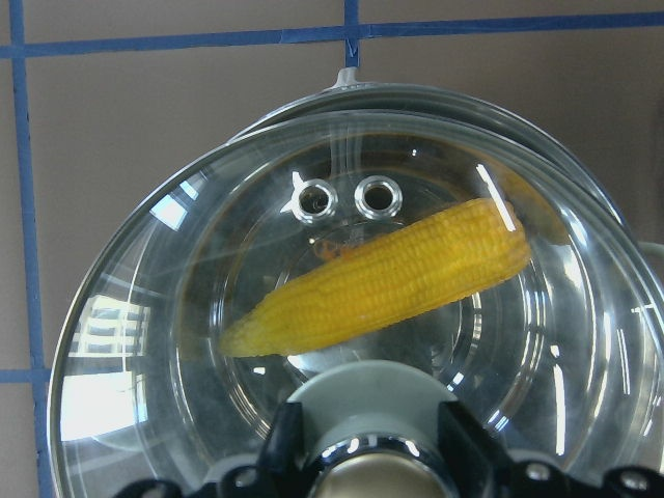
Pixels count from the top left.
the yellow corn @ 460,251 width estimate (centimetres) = 5
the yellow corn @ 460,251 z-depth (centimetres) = 25
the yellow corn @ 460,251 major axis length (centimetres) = 17
